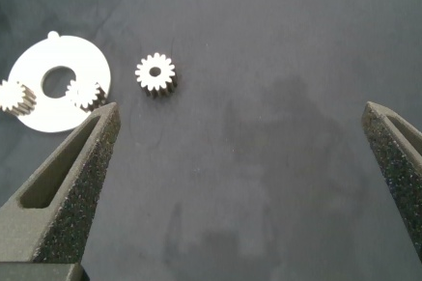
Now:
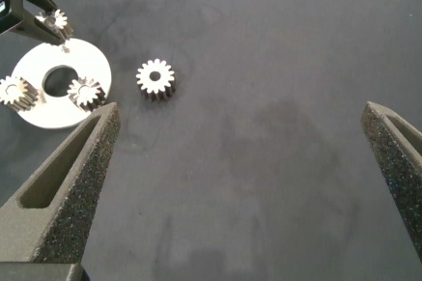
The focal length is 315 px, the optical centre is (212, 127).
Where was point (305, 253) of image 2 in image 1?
[319, 247]
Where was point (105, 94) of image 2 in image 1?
[105, 93]
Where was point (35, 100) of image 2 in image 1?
[34, 104]
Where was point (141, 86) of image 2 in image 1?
[141, 83]
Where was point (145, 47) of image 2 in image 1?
[143, 41]
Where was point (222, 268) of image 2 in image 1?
[235, 266]
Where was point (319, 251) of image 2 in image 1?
[333, 244]
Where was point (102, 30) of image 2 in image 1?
[98, 25]
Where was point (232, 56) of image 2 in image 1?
[234, 45]
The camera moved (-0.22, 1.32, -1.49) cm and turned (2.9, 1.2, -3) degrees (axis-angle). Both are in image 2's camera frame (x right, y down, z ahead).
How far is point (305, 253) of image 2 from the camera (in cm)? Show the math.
Same point in image 1: (319, 247)
Lens distortion: small
With the camera's turn undone = (319, 247) rotated by (-2.9, -1.2, 3) degrees = (307, 270)
Shift in y = 270 - 253 = 17 px
Pixels from centre = 270 - 127 = 143 px
Depth = (focal length * move down - pixels from centre * move ahead) / shift = (315 * 1.32 - 143 * (-1.49)) / 17 = (415.8 - (-213.07)) / 17 = 628.87 / 17 = 37.0 cm
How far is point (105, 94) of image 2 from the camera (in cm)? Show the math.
Same point in image 1: (105, 93)
Lens distortion: small
With the camera's turn undone = (105, 93) rotated by (-2.9, -1.2, 3) degrees = (100, 103)
Shift in y = 103 - 94 = 9 px, too small to triangulate
Depth by eye ~ 42.5 cm
